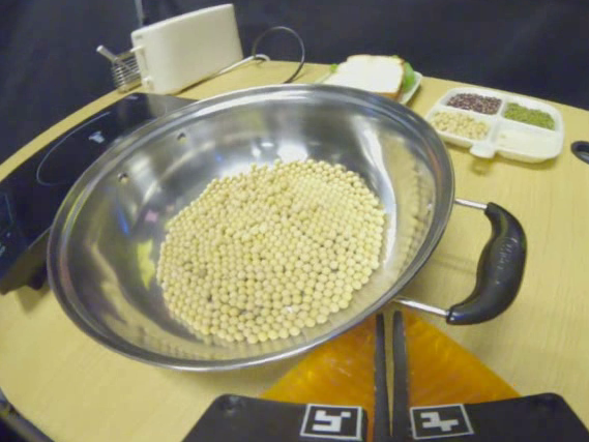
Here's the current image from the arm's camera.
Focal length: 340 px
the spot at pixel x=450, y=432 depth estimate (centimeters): 5.7
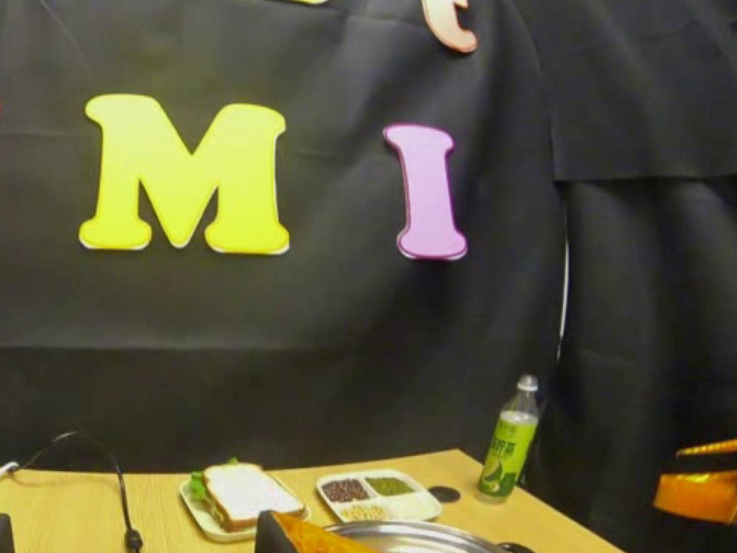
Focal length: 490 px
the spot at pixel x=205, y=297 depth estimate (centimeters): 70.5
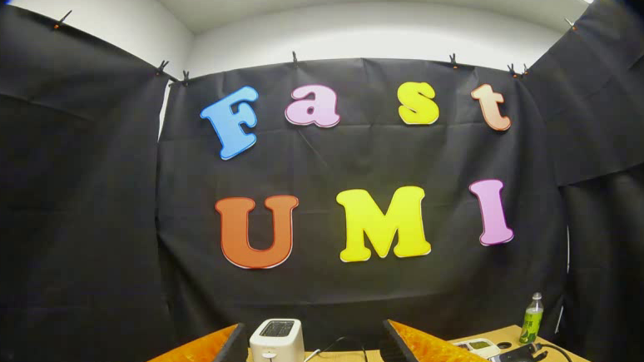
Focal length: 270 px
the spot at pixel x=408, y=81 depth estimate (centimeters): 111.4
